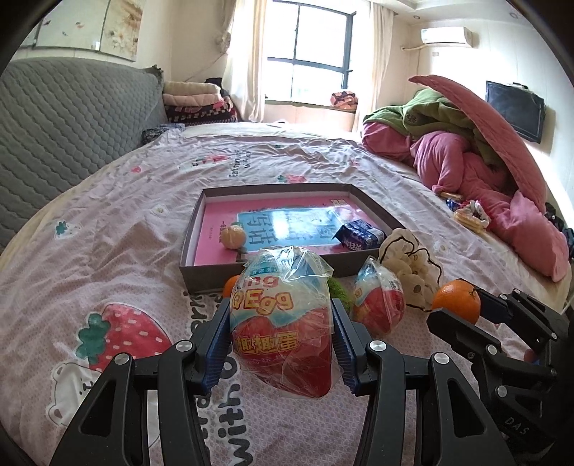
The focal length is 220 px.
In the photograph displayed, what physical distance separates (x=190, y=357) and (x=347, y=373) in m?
0.061

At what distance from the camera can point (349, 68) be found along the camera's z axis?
2685 millimetres

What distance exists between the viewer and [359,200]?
415 millimetres

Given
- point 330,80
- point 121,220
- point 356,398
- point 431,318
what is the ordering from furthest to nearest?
point 330,80
point 121,220
point 356,398
point 431,318

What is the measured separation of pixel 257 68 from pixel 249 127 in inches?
57.88

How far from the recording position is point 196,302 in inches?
8.33

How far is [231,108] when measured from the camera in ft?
5.805

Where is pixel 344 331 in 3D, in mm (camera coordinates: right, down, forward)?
(26, 37, 88)

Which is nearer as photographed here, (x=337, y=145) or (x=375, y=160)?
(x=375, y=160)

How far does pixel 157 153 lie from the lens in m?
0.656

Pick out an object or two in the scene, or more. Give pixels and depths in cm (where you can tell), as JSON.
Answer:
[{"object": "small fruit", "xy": [233, 236], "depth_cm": 27.2}, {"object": "wrapped egg", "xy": [283, 319], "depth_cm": 8.5}, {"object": "packet", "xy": [359, 235], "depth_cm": 27.3}, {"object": "box", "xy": [287, 222], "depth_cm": 34.9}, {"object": "scrunchie", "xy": [413, 265]}, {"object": "sheet", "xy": [126, 215], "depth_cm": 32.3}]

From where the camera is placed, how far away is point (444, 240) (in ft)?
1.139

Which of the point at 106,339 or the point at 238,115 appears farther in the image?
the point at 238,115

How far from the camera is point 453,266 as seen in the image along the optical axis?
11.15 inches

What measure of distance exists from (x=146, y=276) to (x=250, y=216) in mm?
195

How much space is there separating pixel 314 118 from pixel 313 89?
84.5 centimetres

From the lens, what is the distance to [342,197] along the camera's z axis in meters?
0.444

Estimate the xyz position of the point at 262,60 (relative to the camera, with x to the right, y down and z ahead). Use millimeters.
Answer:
(-255, -2197, 1924)
